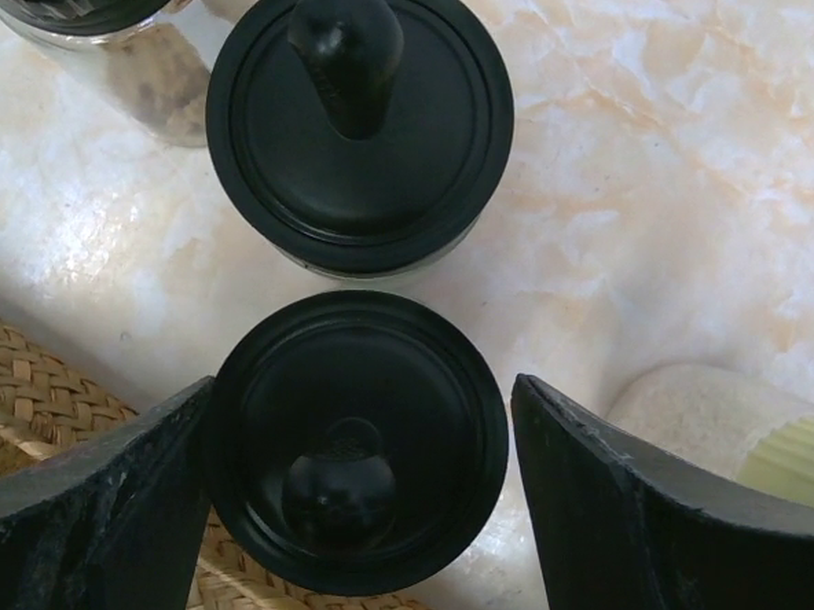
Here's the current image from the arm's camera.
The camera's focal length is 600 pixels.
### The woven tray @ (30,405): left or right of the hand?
Left

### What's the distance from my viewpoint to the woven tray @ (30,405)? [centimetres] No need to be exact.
18 cm

